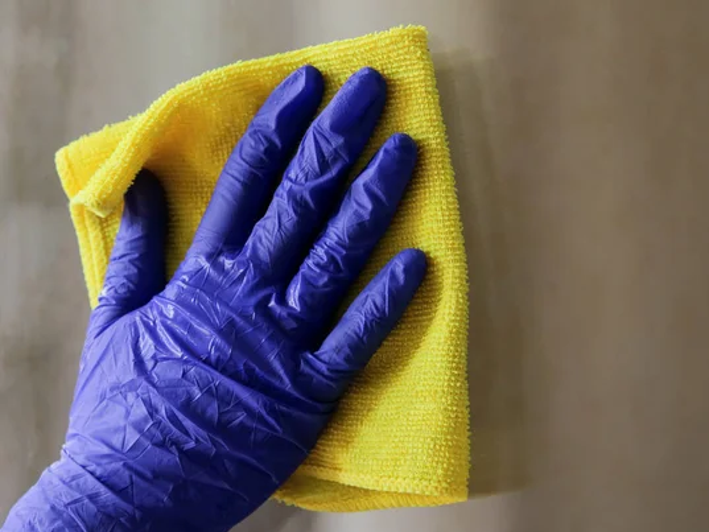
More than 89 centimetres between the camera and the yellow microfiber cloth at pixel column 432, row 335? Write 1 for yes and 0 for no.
0

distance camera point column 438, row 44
It's 38.8 centimetres away.

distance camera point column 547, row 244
37.7 centimetres.

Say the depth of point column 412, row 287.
It's about 36.1 centimetres away.

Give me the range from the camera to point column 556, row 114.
Approximately 37.7 centimetres.

